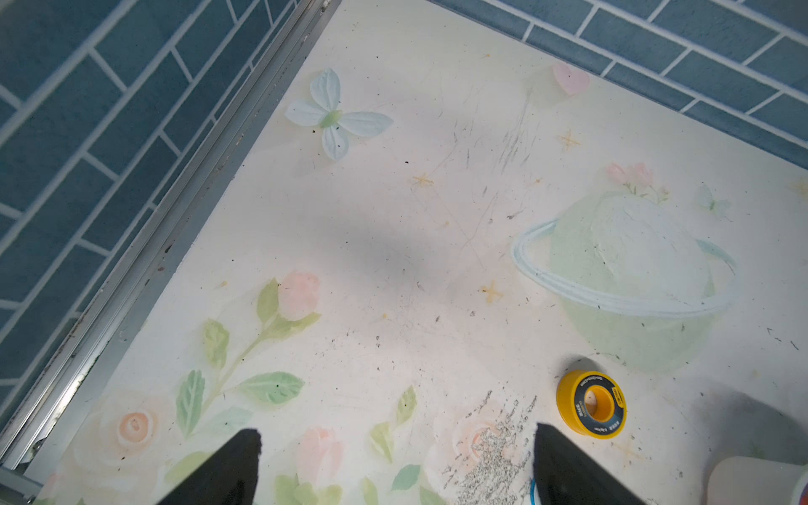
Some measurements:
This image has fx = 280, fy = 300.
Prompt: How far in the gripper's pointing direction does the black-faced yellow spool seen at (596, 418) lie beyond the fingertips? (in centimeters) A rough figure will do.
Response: Something like 11 centimeters.

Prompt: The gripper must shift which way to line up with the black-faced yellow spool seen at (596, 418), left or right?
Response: I'd say right.

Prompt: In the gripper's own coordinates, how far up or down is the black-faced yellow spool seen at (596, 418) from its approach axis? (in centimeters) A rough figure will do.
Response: The gripper should go 14 centimeters down.

